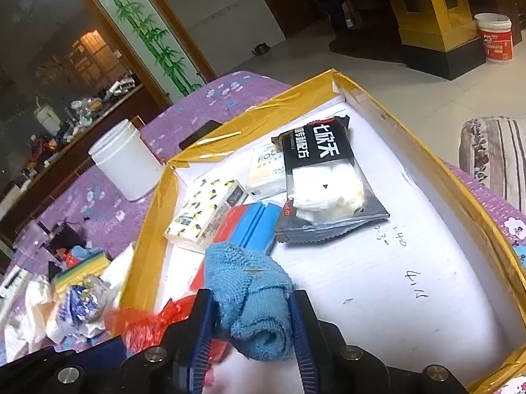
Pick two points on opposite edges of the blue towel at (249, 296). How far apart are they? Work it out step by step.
Physical size ≈ 4.6 cm
Edges: (249, 250), (249, 357)
Size in pixels = 357 − 250 = 107 px
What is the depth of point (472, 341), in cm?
10.1
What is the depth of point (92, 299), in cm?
23.8
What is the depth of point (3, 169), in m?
1.283
